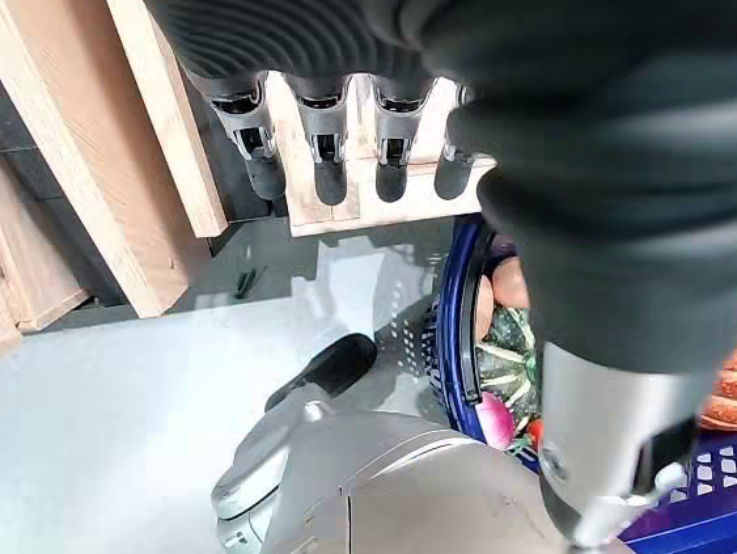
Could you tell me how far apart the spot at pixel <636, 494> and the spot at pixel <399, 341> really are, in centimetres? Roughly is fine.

The distance is about 62 centimetres.

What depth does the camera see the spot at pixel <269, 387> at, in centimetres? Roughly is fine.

66 centimetres from the camera.

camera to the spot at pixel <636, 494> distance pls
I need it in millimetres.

About 66 millimetres from the camera.

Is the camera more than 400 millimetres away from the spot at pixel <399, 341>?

yes

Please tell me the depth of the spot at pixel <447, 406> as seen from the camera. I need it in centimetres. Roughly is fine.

Roughly 35 centimetres.

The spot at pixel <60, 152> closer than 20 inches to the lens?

yes

